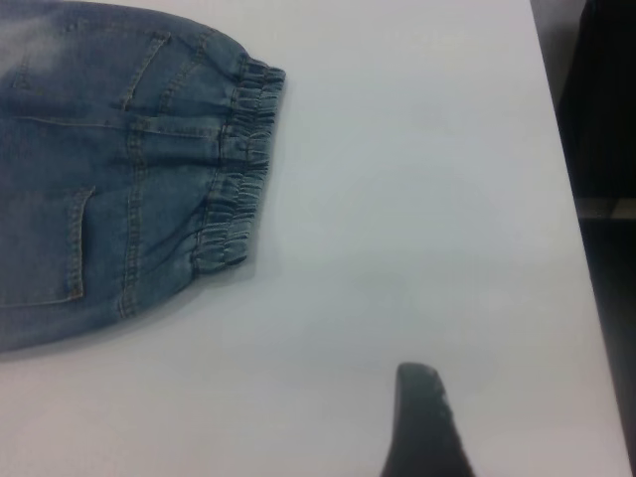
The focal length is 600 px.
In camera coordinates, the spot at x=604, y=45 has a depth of 0.705 m.
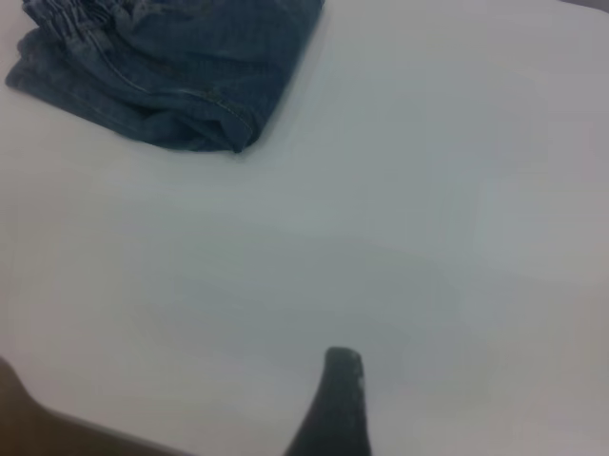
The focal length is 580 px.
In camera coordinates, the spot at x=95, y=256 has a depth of 0.472 m.
